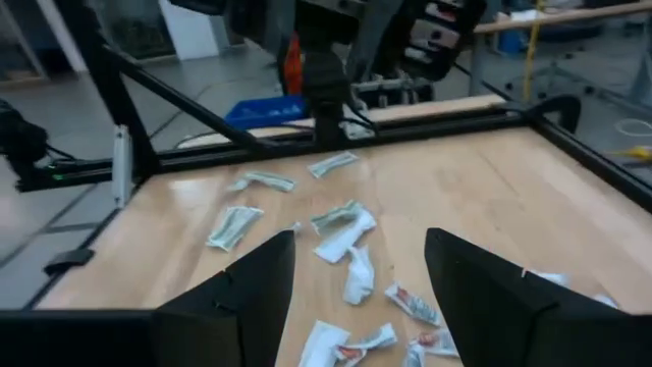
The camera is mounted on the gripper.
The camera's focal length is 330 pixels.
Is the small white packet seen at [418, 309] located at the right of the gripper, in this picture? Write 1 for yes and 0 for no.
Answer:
1
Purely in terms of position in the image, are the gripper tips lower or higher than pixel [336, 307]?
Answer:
higher
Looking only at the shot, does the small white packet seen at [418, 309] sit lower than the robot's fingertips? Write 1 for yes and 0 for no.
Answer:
1
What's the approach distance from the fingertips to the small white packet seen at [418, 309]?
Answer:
152 millimetres
